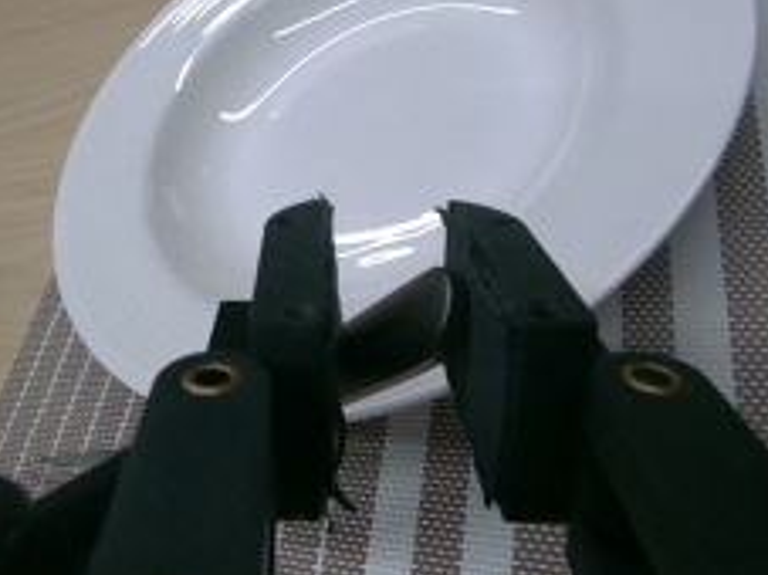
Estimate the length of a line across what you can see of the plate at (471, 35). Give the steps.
Physical size ≈ 20.9 cm
Edge pixels: (66, 166), (753, 30)
Size in pixels = √((753 − 66)² + (166 − 30)²) = 700 px
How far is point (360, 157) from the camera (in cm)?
24.0
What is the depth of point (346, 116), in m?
0.25
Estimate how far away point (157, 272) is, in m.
0.22
